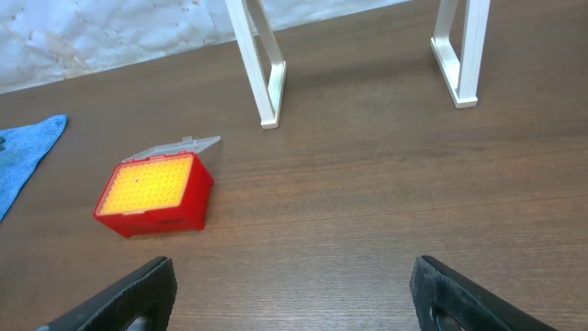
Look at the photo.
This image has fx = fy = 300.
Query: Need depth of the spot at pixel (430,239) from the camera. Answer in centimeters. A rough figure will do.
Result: The camera is 32 cm from the spot at pixel (430,239).
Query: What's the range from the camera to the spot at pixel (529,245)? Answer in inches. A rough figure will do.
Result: 11 in, roughly.
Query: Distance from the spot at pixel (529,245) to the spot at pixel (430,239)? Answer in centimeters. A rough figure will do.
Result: Around 9 cm.
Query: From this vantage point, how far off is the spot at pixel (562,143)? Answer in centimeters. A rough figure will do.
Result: About 35 cm from the camera.
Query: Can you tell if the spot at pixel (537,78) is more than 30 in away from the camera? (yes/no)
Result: No.
